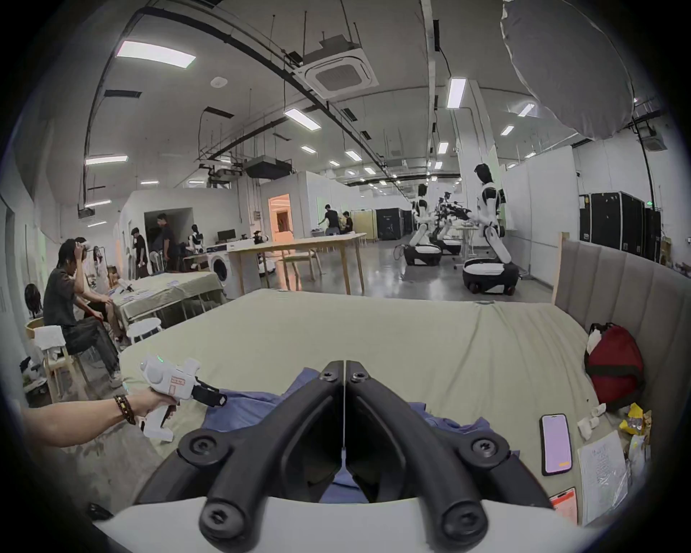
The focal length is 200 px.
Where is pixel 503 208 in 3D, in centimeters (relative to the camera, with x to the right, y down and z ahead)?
(254.2, -109.7, 253.1)

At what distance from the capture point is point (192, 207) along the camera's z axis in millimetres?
5596

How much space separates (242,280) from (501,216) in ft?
13.449

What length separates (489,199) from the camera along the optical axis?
1769 millimetres

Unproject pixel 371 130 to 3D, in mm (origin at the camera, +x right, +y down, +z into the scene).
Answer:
(1135, -6283, 7310)

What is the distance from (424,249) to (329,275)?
1.814 meters

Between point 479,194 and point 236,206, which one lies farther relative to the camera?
point 236,206

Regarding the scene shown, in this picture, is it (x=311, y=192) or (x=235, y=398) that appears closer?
(x=235, y=398)

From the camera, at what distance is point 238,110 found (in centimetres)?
448.9

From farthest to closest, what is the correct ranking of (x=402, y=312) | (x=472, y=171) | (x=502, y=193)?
(x=472, y=171) → (x=502, y=193) → (x=402, y=312)

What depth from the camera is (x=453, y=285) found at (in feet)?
8.288

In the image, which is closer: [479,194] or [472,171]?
[479,194]

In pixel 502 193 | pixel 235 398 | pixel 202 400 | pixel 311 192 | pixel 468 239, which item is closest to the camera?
pixel 202 400

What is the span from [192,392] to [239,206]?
864.3 cm

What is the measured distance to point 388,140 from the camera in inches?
314.75

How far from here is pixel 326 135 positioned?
7.417 m

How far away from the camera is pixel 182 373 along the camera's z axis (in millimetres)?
340

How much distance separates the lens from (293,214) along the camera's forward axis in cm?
738.3

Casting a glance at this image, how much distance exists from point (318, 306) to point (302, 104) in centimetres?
618.4

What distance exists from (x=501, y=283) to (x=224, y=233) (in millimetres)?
8019

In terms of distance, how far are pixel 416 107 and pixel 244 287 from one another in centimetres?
770.2

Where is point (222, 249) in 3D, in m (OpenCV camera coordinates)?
(-1.776, -0.395, 2.582)

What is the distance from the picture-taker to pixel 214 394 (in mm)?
385
